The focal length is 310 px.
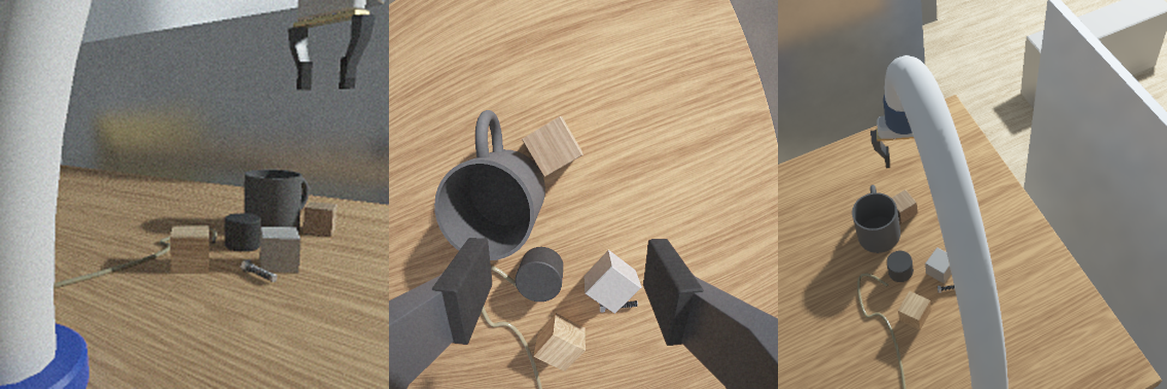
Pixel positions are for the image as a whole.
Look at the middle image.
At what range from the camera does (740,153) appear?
292 millimetres

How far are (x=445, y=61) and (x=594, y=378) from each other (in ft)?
1.371

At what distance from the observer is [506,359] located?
1.140ft

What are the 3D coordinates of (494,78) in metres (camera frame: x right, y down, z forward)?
(-0.084, -0.110, 0.270)

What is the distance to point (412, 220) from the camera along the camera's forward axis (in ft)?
0.990

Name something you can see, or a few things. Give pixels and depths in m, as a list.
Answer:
- block (552,146): 0.250 m
- bolt (627,306): 0.319 m
- mug (491,194): 0.293 m
- cylinder (539,274): 0.277 m

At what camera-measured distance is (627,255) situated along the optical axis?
0.315 m

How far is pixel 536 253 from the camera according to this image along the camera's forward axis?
0.293m

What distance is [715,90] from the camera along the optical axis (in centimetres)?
27.7

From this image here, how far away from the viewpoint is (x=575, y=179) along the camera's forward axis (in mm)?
295

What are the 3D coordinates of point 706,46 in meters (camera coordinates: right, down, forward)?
(0.125, -0.146, 0.266)

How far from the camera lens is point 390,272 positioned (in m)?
0.317
